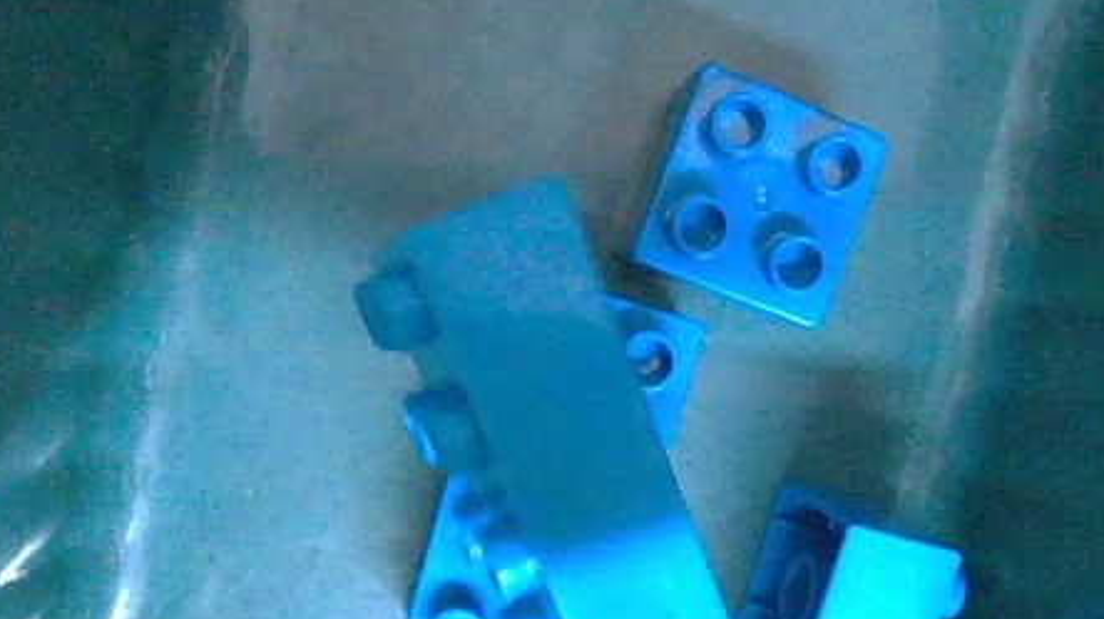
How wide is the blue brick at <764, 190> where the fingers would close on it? The real-world width of the blue brick at <764, 190> is close to 3.2 cm.
